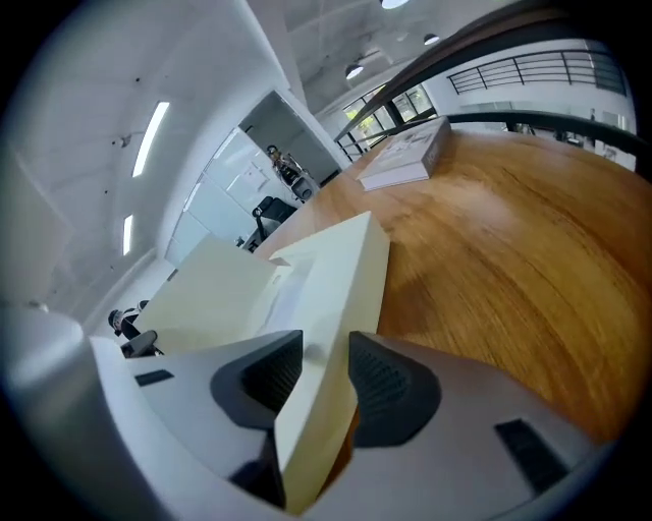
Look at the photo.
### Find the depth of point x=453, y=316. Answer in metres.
approximately 0.101 m

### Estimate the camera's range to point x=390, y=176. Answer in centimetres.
approximately 27.9 cm

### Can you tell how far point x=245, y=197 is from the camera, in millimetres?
approximately 2752 mm

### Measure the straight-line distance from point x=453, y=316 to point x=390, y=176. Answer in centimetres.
approximately 27.9 cm

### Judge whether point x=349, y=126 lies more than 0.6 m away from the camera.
yes

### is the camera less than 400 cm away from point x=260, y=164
yes

